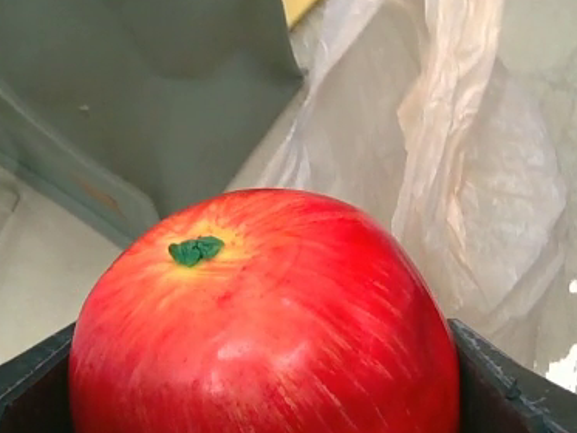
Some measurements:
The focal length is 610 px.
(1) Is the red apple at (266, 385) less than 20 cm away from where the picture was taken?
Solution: Yes.
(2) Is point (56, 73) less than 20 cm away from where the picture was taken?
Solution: No.
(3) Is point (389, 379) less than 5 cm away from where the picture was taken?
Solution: No.
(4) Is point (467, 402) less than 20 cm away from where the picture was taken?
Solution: Yes.
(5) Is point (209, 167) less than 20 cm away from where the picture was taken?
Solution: No.
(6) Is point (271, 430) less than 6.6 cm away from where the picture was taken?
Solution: No.
